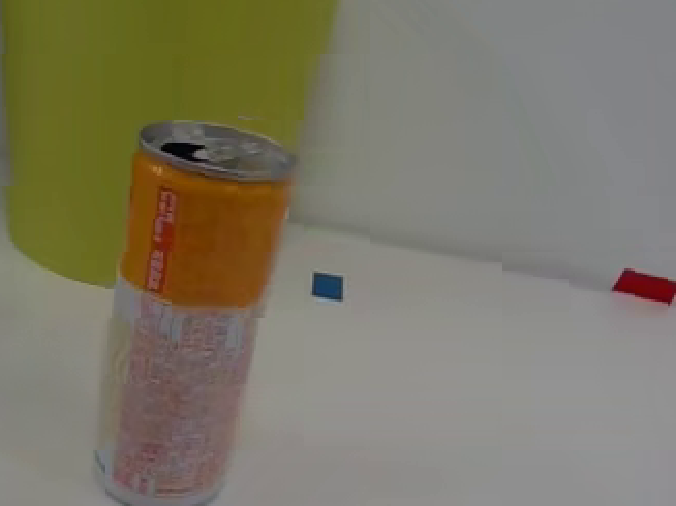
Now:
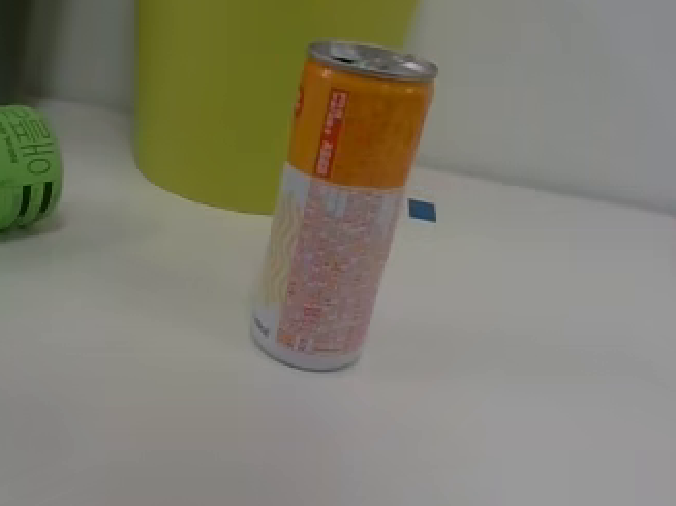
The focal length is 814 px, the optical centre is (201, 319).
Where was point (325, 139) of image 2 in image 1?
[156, 247]
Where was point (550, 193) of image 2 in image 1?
[475, 264]
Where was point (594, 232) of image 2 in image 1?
[517, 313]
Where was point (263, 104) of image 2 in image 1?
hidden
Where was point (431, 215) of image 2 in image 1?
[336, 292]
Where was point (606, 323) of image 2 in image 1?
[520, 434]
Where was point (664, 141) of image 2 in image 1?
[595, 212]
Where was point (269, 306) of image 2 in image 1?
[105, 435]
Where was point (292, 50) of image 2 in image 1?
[169, 114]
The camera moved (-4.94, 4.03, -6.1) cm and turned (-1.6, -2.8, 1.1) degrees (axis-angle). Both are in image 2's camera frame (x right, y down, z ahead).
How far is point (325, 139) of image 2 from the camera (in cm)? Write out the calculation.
Same point in image 1: (156, 247)
Lens distortion: small
Corrected for the turn = (156, 247) rotated by (1.6, 2.8, -1.1) degrees = (194, 225)
Disparity in x = 194 - 325 = -131 px
Pixels from centre = 194 - 201 = -7 px
Depth = (focal length * move right - pixels from centre * move ahead) / disparity = (814 * (-4.94) - (-7) * (-6.1)) / (-131) = (-4021.16 - 42.7) / (-131) = -4063.86 / (-131) = 31.0 cm
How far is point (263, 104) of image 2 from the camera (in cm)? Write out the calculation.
Same point in image 1: hidden, so can't triangulate
Depth: about 47.4 cm
